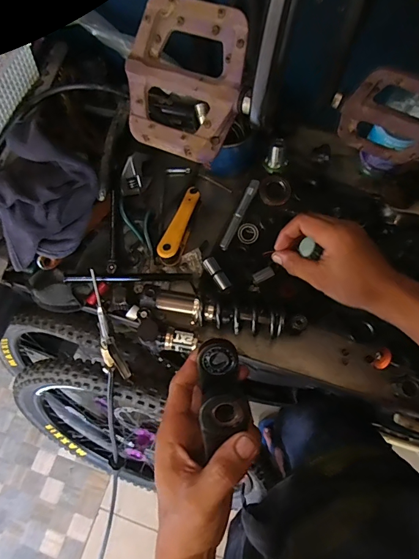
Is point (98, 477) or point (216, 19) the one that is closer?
point (216, 19)

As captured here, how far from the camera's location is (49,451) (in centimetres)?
130.0

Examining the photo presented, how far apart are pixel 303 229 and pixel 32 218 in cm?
36.5

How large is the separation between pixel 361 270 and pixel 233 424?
0.695 ft

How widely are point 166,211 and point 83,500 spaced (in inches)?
43.04

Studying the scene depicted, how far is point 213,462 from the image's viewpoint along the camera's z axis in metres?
0.27

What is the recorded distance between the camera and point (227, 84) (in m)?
0.28

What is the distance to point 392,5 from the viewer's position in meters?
0.42

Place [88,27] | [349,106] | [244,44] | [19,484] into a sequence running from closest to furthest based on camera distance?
1. [244,44]
2. [349,106]
3. [88,27]
4. [19,484]

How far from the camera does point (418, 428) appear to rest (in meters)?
0.59

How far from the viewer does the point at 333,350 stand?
0.54 meters

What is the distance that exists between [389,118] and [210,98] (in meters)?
0.18

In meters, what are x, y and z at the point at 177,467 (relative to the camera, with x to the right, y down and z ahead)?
(-0.024, 0.144, 0.293)

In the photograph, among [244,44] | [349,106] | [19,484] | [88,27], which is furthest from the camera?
[19,484]

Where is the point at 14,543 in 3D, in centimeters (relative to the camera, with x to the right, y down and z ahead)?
(-61.1, 82.8, 121.3)

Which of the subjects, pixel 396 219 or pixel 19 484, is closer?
pixel 396 219

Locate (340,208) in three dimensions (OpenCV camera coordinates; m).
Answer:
(0.207, -0.113, 0.599)

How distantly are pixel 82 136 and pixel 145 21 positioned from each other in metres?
0.35

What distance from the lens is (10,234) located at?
527mm

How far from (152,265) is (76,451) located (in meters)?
0.88

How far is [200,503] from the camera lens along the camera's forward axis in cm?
26.5

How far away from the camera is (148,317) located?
50.8 centimetres

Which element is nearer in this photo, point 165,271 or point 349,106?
point 349,106
